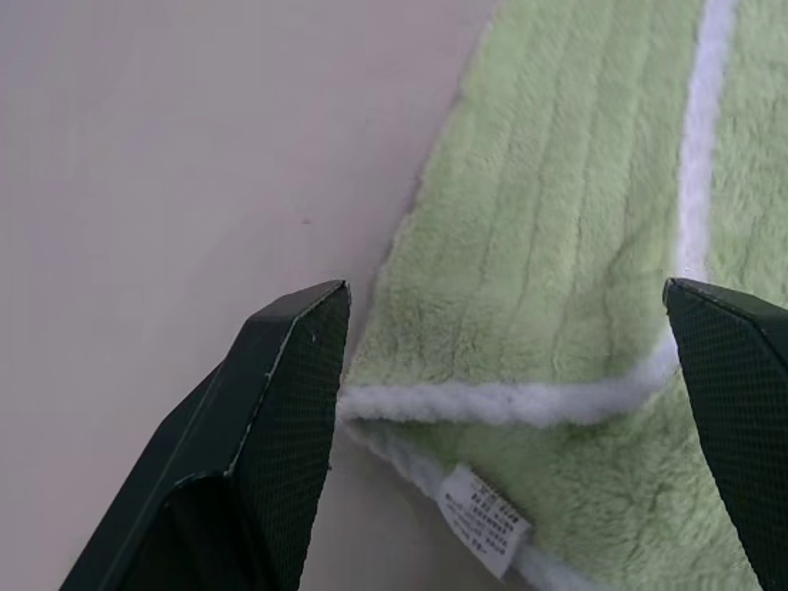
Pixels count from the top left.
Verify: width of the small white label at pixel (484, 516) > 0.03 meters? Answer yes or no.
no
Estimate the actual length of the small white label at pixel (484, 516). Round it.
It's about 0.02 meters long.
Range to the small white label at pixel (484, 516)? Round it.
Around 0.12 meters.
